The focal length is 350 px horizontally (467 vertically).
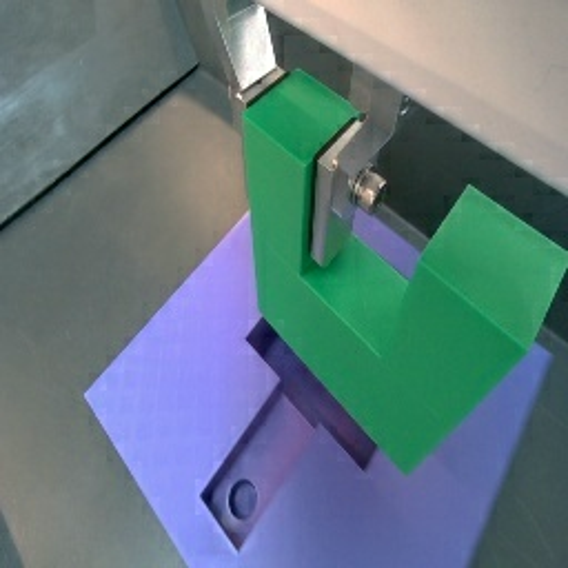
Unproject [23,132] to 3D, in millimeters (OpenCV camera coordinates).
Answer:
(-284, -127, 383)

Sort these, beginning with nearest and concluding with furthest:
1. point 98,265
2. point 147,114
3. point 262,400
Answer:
point 262,400 < point 98,265 < point 147,114

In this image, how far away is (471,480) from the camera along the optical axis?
20.6 centimetres

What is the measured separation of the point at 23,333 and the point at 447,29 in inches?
15.06

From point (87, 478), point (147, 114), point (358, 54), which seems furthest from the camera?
point (147, 114)

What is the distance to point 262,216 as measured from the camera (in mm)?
145

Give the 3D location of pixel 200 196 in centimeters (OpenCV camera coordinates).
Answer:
(-8.5, -7.2, 38.2)

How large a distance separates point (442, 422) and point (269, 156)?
9.4 centimetres

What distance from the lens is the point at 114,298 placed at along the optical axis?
33.4cm

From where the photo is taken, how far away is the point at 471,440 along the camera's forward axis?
0.706ft

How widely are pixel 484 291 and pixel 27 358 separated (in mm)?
363

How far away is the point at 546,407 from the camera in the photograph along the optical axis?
0.897ft

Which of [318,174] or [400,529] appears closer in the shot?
[318,174]

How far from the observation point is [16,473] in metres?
0.272

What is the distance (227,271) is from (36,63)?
1.038 feet

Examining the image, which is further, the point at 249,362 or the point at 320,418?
the point at 320,418

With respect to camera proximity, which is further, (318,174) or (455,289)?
(318,174)

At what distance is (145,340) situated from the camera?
25.3 centimetres

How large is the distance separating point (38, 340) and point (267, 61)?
1.009 feet

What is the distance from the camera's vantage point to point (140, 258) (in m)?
0.352

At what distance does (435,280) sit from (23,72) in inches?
18.54

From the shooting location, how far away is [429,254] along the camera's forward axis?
9.5cm

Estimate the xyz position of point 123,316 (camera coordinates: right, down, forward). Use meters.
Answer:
(-0.146, 0.023, 0.326)
